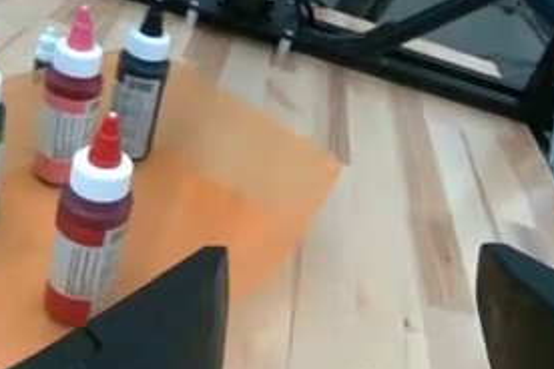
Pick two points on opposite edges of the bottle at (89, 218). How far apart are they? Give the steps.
Actual size ~ 3.3 cm
Endpoints: (56, 212), (125, 226)
Size in pixels = sqrt((125 - 56)**2 + (226 - 212)**2) = 70 px
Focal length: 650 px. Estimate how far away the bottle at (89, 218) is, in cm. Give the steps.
Distance = focal length * actual size / size in pixels = 650 * 3.3 / 70 = 30.6 cm
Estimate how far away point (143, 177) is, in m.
0.469
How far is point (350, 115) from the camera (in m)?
0.665
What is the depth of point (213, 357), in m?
0.095
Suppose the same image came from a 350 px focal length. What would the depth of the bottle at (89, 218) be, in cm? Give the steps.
Distance = focal length * actual size / size in pixels = 350 * 3.3 / 70 = 16.5 cm
